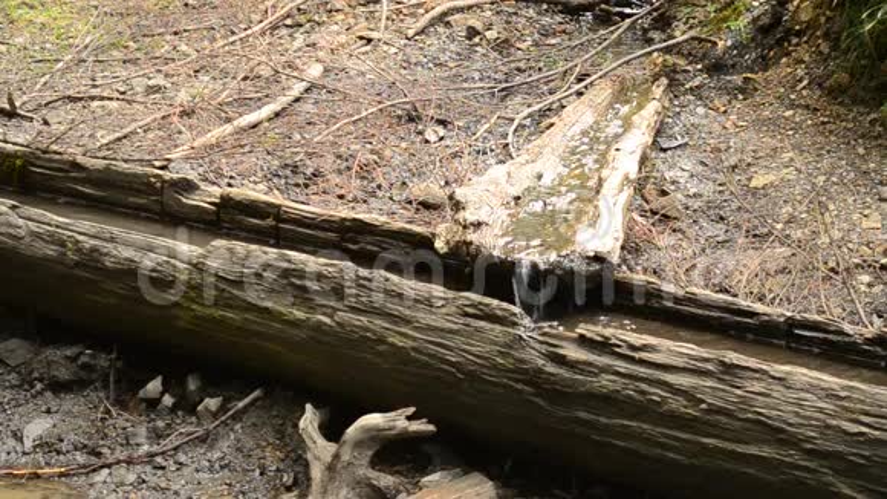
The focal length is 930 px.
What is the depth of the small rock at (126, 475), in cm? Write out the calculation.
Edges: (110, 476), (138, 476)
True size ≈ 10.0 cm
Size in the image = 138 - 110 = 28 px
Distance from the camera = focal length · true size / size in the image = 930 · 10.0 / 28 = 332.1 cm
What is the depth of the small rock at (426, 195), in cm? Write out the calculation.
Edges: (409, 190), (448, 201)
True size ≈ 17.4 cm
Size in the image = √((448 - 409)² + (201 - 190)²) = 41 px
Distance from the camera = focal length · true size / size in the image = 930 · 17.4 / 41 = 394.7 cm
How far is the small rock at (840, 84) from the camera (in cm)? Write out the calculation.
Edges: (824, 84), (853, 84)
True size ≈ 13.2 cm
Size in the image = 853 - 824 = 29 px
Distance from the camera = focal length · true size / size in the image = 930 · 13.2 / 29 = 423.3 cm
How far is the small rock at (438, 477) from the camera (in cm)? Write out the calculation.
Edges: (418, 484), (463, 470)
True size ≈ 15.6 cm
Size in the image = √((463 - 418)² + (484 - 470)²) = 47 px
Distance from the camera = focal length · true size / size in the image = 930 · 15.6 / 47 = 308.7 cm
